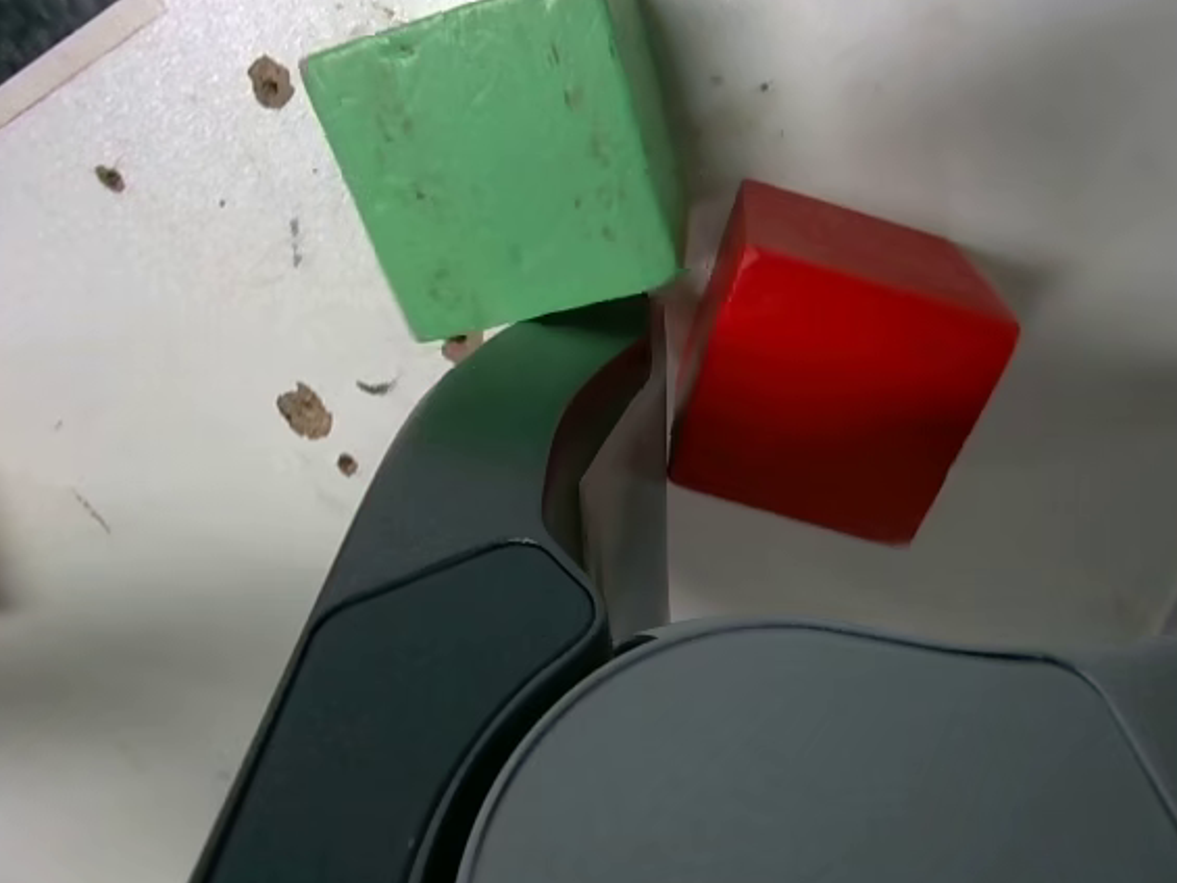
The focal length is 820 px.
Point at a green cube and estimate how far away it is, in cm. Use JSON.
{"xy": [498, 153], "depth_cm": 10.2}
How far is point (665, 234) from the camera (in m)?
0.106
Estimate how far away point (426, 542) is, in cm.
7.8
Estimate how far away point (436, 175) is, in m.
0.104
